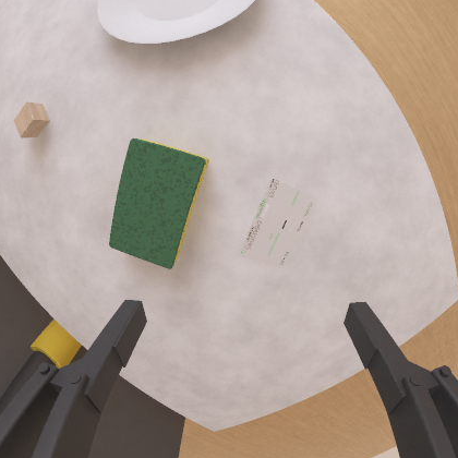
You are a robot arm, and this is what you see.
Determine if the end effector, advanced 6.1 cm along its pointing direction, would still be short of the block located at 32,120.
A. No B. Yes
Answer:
B
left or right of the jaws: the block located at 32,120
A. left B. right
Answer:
A
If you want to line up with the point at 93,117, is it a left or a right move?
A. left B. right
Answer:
A
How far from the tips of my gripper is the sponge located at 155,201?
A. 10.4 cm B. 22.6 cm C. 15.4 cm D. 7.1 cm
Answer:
C
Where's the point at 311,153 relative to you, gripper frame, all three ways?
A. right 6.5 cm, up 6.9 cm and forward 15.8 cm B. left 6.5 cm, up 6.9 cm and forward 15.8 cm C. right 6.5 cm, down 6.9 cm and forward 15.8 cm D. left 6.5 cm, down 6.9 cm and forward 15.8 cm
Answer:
A
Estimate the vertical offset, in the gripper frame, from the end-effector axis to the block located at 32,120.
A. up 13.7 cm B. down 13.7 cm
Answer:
A
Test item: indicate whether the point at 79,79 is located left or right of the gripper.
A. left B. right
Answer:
A
